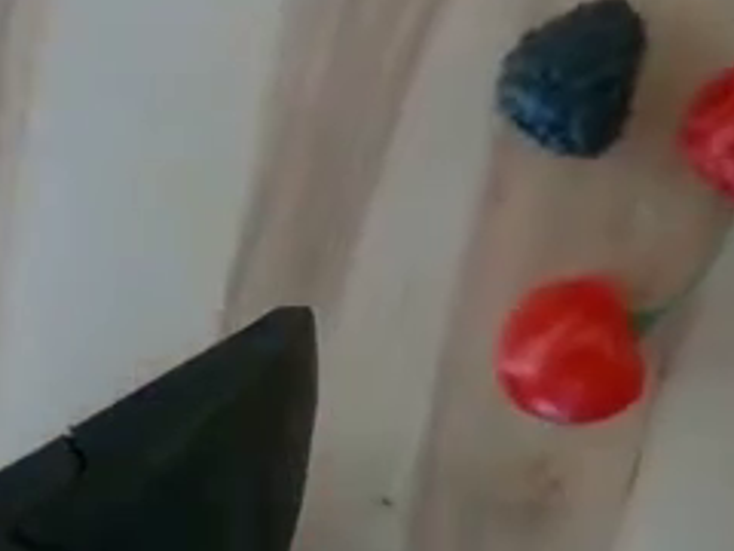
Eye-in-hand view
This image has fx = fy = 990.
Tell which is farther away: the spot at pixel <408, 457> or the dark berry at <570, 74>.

The spot at pixel <408, 457>.

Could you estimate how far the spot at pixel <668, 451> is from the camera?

18.3 cm.

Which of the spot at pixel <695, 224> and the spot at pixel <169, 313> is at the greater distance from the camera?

The spot at pixel <169, 313>.

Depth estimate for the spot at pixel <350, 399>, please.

19.7 cm.

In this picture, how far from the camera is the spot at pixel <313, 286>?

19.4 cm.

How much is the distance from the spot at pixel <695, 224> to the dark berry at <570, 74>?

3.8 cm.

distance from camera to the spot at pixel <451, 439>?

19.4 cm.

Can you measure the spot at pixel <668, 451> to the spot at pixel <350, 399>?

6.1 cm.

